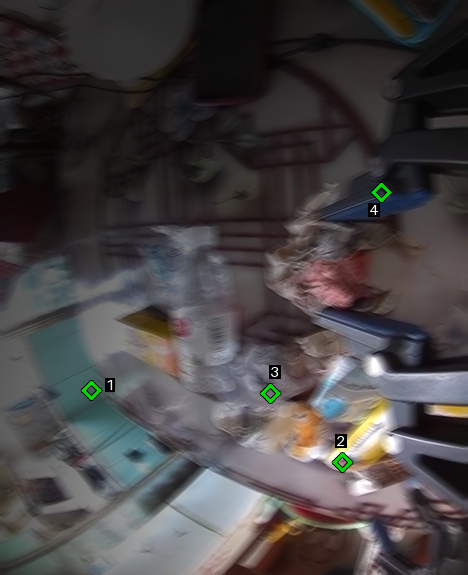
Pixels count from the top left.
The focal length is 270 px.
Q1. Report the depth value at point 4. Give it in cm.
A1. 6.8 cm

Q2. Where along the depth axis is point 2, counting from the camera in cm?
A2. 20.1 cm

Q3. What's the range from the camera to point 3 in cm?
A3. 23.6 cm

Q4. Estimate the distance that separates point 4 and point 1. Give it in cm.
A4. 304.9 cm

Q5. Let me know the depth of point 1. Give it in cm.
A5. 242.4 cm

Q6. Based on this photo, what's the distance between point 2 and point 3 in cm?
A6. 10.3 cm

